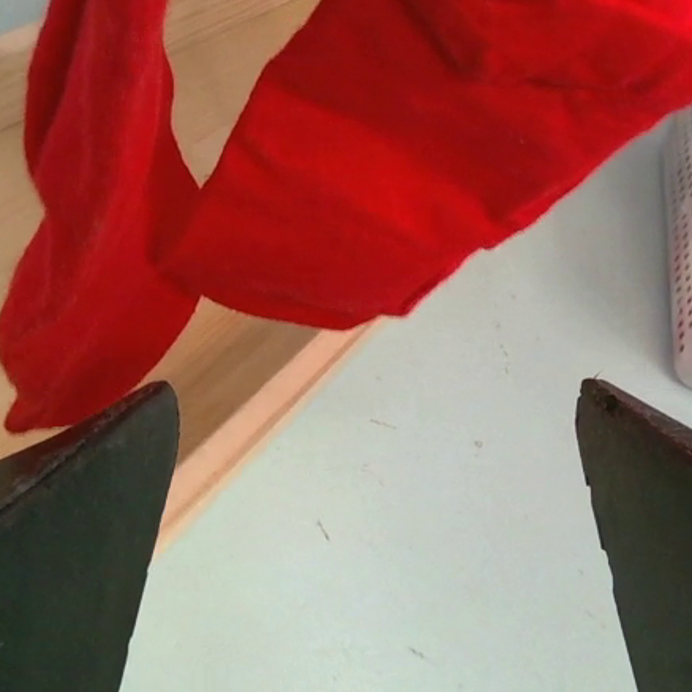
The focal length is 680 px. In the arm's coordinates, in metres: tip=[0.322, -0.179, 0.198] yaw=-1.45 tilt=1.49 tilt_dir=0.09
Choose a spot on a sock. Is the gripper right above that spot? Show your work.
Sock: pixel (495, 51)
Where the gripper would land: (225, 586)
Offset right in the picture ≈ -0.009 m (measured in the arm's xy plane; from this camera angle, the point appears right of the landing spot)
Offset up in the picture ≈ 0.021 m
Picture right, in the arm's axes = (cos(yaw), sin(yaw)) = (cos(-1.45), sin(-1.45)) = (0.121, -0.993)
Picture up, in the arm's axes = (-sin(yaw), cos(yaw)) = (0.993, 0.121)
Move = offset right * picture right + offset up * picture up = -0.009 * (0.121, -0.993) + 0.021 * (0.993, 0.121) = (0.020, 0.011) m
Goal = tip + move = (0.322, -0.179) + (0.020, 0.011) = (0.342, -0.168) m
Distance to move = sqrt(0.020^2 + 0.011^2) = 0.023 m
Lined up (within 0.02 m)? 0.023 >= 0.02, so no
